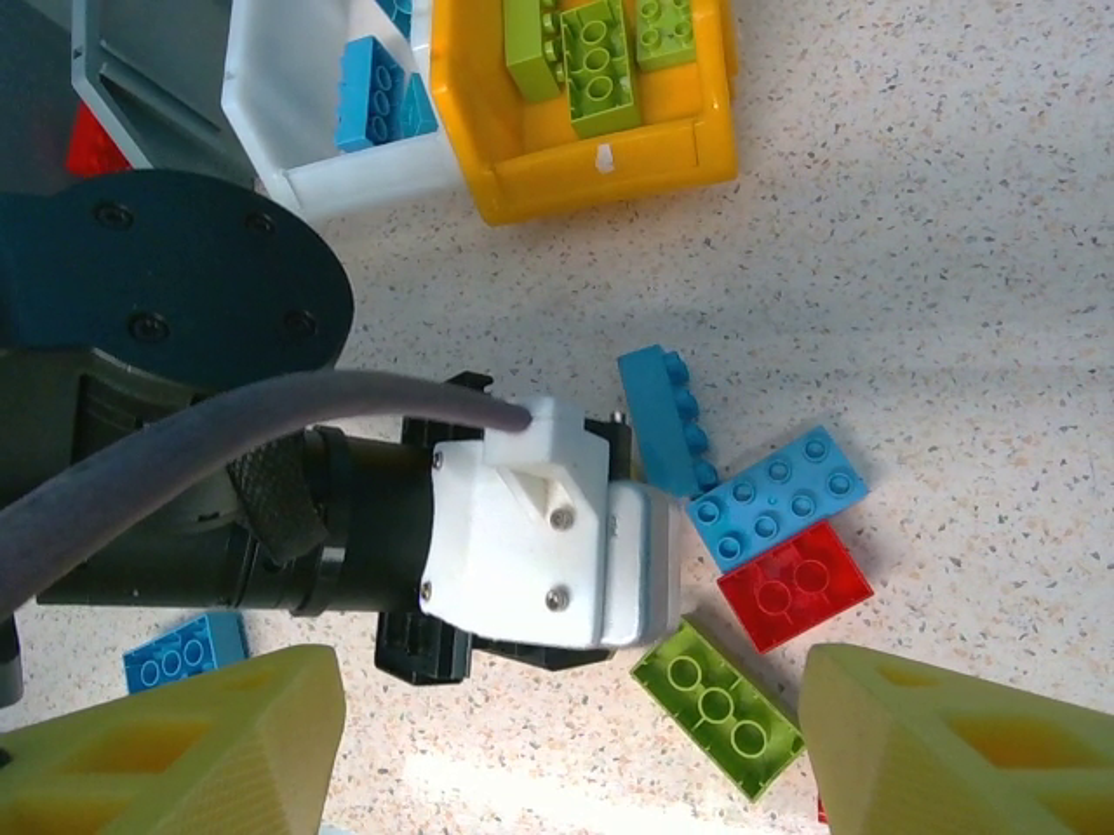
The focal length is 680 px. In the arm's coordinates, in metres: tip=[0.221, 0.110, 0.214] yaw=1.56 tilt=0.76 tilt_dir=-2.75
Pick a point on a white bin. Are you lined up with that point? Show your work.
White bin: at (281, 96)
Spot straight below the gripper: (738, 616)
Error right in the image ≈ -0.217 m
Error up in the image ≈ 0.269 m
Image right, in the arm's axes = (cos(yaw), sin(yaw)) = (cos(1.56), sin(1.56)) = (0.011, 1.000)
Image up, in the arm's axes = (-sin(yaw), cos(yaw)) = (-1.000, 0.011)
Move = error right × image right + error up × image up = -0.217 × (0.011, 1.000) + 0.269 × (-1.000, 0.011) = (-0.271, -0.214) m
New position = tip + move = (0.221, 0.110) + (-0.271, -0.214) = (-0.050, -0.104) m
Length of the move = √((-0.271)² + (-0.214)²) = 0.345 m
Lined up (within 0.02 m)? 0.345 ≥ 0.02, so no
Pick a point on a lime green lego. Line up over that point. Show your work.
Lime green lego: at (721, 708)
Spot straight below the gripper: (738, 616)
Error right in the image ≈ -0.010 m
Error up in the image ≈ -0.035 m
Image right, in the arm's axes = (cos(yaw), sin(yaw)) = (cos(1.56), sin(1.56)) = (0.011, 1.000)
Image up, in the arm's axes = (-sin(yaw), cos(yaw)) = (-1.000, 0.011)
Move = error right × image right + error up × image up = -0.010 × (0.011, 1.000) + (-0.035) × (-1.000, 0.011) = (0.035, -0.010) m
New position = tip + move = (0.221, 0.110) + (0.035, -0.010) = (0.256, 0.100) m
Length of the move = √(0.035² + (-0.010)²) = 0.036 m
Lined up before moving (within 0.02 m)? 0.036 ≥ 0.02, so no
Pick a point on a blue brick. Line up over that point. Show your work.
Blue brick: at (806, 482)
Spot straight below the gripper: (738, 616)
Error right in the image ≈ 0.028 m
Error up in the image ≈ 0.049 m
Image right, in the arm's axes = (cos(yaw), sin(yaw)) = (cos(1.56), sin(1.56)) = (0.011, 1.000)
Image up, in the arm's axes = (-sin(yaw), cos(yaw)) = (-1.000, 0.011)
Move = error right × image right + error up × image up = 0.028 × (0.011, 1.000) + 0.049 × (-1.000, 0.011) = (-0.049, 0.029) m
New position = tip + move = (0.221, 0.110) + (-0.049, 0.029) = (0.172, 0.139) m
Length of the move = √((-0.049)² + 0.029²) = 0.057 m
Lined up before moving (within 0.02 m)? 0.057 ≥ 0.02, so no
